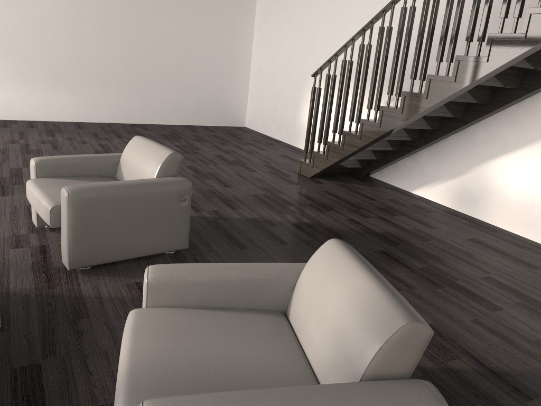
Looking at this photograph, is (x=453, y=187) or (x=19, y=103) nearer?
(x=453, y=187)

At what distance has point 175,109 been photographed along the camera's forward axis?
9.03m

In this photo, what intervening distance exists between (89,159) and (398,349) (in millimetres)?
2884

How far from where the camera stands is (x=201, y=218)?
13.4ft

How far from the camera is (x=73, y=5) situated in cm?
774

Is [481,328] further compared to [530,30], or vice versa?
[530,30]

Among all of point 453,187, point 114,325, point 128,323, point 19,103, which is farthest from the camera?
point 19,103

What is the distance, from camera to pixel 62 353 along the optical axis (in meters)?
2.14

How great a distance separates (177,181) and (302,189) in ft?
7.97

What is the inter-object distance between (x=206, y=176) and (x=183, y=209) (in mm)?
2311

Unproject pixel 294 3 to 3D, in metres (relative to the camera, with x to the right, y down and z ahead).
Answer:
(0.40, -3.09, 8.01)

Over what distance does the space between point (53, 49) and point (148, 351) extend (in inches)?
297

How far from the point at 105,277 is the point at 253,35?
7433 millimetres

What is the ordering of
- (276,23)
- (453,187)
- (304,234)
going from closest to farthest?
(304,234)
(453,187)
(276,23)

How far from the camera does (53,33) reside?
7.71 metres

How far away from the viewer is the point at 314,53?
7.52 metres

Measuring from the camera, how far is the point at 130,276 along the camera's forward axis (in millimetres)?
2921

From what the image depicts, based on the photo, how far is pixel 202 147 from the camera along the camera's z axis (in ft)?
23.5

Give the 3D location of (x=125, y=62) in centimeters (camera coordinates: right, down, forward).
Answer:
(-259, -219, 836)

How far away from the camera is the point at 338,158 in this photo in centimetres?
543

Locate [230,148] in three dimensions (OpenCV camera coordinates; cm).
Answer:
(-64, -57, 736)

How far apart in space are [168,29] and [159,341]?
7.87 m

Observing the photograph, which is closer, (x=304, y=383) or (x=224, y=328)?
(x=304, y=383)
